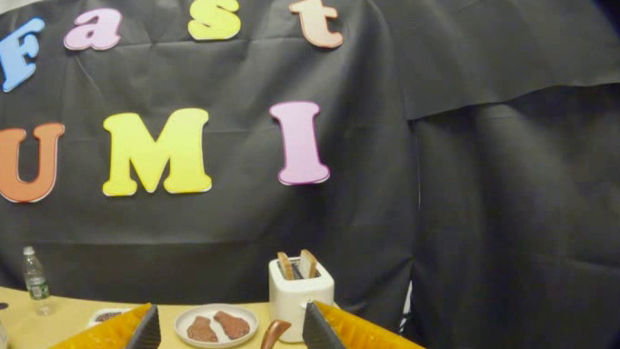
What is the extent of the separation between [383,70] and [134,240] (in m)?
1.16

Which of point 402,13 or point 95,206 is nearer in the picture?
point 95,206

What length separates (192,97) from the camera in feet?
2.93

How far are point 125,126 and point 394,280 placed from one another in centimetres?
115.2

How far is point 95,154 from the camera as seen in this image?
749 mm

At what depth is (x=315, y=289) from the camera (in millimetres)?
548

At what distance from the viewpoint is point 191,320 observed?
59.4 centimetres

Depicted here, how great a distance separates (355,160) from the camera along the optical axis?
3.397 ft

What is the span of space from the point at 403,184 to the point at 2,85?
1.54 m

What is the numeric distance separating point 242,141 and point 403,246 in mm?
728

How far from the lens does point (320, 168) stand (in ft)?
3.21

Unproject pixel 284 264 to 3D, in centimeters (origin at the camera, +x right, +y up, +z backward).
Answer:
(-5.2, -23.1, -63.8)

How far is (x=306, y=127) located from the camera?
98.1 cm

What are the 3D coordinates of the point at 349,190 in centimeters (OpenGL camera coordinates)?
(14.0, -6.1, -101.4)

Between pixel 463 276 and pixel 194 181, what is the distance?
3.122 feet

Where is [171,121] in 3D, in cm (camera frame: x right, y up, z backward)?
(-44.1, 20.6, -86.0)

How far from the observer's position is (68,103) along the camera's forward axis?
713mm

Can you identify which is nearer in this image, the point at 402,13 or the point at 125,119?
the point at 125,119

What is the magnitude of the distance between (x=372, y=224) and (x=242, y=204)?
1.533ft

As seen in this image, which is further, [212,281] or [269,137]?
[269,137]

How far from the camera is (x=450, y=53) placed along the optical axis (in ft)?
2.85
